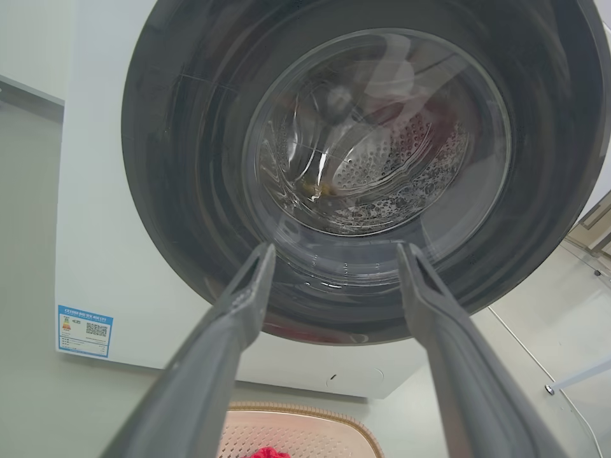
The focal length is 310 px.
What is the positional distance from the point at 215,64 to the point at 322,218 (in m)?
0.214

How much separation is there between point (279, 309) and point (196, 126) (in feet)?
0.781

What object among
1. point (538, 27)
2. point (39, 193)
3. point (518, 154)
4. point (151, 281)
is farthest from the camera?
point (39, 193)

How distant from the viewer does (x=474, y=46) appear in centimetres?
25.6

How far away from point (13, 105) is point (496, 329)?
6.298ft

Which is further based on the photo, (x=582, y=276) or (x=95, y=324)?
(x=582, y=276)

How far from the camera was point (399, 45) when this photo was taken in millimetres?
268

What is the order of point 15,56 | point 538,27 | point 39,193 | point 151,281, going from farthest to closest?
point 15,56, point 39,193, point 151,281, point 538,27

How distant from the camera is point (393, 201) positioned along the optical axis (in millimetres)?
403

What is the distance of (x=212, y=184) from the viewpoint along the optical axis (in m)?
0.333

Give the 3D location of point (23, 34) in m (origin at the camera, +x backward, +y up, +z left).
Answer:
(-0.947, 0.578, 0.832)

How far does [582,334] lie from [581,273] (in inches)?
58.00

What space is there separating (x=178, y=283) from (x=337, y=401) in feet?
1.522

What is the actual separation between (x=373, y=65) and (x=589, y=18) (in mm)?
174

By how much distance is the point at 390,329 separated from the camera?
17.28 inches

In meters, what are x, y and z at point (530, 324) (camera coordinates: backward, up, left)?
(-1.412, -0.480, -1.129)

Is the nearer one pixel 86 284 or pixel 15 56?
pixel 86 284

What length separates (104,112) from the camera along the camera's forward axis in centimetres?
30.2

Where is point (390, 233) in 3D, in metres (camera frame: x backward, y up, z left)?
(-0.427, -0.007, -0.121)

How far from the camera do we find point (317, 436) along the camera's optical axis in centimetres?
45.8

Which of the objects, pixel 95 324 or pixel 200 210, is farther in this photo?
pixel 95 324

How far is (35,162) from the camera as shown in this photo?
32.51 inches

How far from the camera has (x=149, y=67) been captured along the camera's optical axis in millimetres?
261
